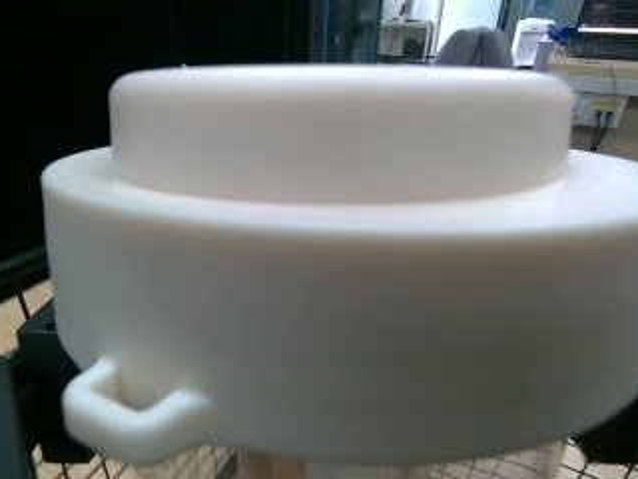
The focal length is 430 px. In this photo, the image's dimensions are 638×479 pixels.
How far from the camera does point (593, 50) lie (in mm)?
1398

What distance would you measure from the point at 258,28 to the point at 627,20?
45.80 inches

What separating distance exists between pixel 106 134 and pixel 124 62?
20.1 centimetres

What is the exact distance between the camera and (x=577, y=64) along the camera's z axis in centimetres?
119.6

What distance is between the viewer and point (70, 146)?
1056 mm

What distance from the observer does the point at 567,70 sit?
1.199 meters

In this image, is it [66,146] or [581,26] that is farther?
[581,26]

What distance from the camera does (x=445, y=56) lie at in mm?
3087

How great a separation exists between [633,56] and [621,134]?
33.9 centimetres

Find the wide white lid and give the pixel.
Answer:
[365,270]

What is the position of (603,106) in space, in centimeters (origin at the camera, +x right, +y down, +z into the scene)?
(73.8, -34.6, 117.9)

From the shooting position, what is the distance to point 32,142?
37.94 inches

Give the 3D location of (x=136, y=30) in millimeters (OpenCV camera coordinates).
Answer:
(-499, -570, 1145)

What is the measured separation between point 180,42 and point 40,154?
1.594 feet

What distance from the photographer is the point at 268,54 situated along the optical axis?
3.807ft

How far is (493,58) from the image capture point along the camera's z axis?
313.7 centimetres

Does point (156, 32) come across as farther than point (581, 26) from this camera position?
No
